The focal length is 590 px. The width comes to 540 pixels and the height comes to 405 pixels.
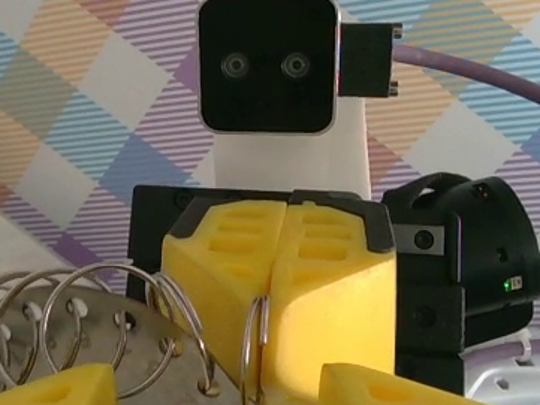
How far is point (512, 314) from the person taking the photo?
26.5 cm

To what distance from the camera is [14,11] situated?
26.25 inches

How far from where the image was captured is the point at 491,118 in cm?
65.4

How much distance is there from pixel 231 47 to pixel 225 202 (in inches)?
1.94

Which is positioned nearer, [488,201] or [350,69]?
[350,69]

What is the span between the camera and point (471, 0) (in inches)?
24.00

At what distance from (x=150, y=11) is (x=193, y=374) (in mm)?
614

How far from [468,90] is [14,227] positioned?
1.787 ft

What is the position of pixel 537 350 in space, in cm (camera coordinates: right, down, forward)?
(13.6, 7.5, 31.7)

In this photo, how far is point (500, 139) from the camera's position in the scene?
2.172 ft

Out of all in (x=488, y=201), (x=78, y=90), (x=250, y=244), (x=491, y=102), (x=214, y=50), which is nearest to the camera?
(x=250, y=244)

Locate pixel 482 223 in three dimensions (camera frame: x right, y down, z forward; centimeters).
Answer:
(8.5, 0.8, 24.7)

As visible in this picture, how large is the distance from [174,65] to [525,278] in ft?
1.67

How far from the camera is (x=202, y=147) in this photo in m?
0.70

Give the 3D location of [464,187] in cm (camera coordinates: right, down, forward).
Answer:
(8.4, -0.7, 26.4)

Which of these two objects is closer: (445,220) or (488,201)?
(445,220)

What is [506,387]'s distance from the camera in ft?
0.99

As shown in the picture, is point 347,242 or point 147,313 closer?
point 147,313

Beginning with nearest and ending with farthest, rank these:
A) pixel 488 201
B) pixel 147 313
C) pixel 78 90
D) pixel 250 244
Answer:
1. pixel 147 313
2. pixel 250 244
3. pixel 488 201
4. pixel 78 90

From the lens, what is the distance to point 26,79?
69.8cm

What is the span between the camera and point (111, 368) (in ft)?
0.31

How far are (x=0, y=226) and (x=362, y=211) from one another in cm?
62.7

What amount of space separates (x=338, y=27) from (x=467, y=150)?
21.14 inches
